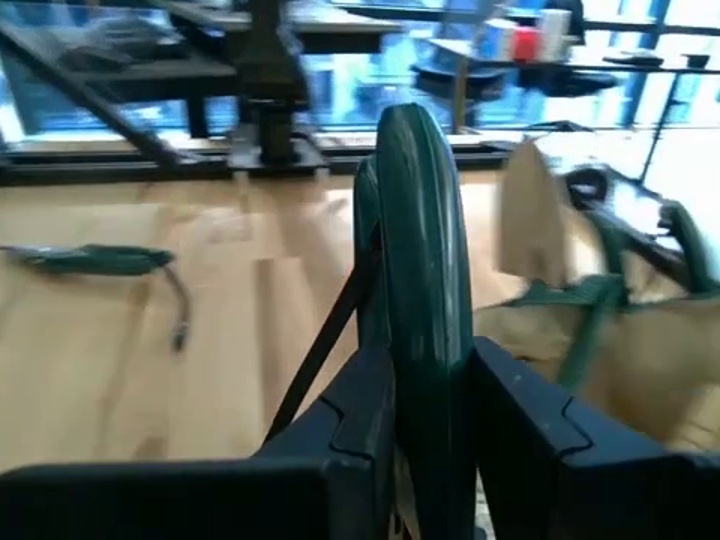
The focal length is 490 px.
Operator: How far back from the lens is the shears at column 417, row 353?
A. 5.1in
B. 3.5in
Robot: B.
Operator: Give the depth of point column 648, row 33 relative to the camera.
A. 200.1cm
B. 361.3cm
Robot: B.
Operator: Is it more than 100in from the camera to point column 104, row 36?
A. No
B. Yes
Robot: A.
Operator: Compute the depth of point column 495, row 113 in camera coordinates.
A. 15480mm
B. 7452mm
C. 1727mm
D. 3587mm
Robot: D.
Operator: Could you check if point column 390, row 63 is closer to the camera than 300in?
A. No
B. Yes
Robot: B.
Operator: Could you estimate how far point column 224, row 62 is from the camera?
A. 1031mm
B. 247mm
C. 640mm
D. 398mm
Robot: A.
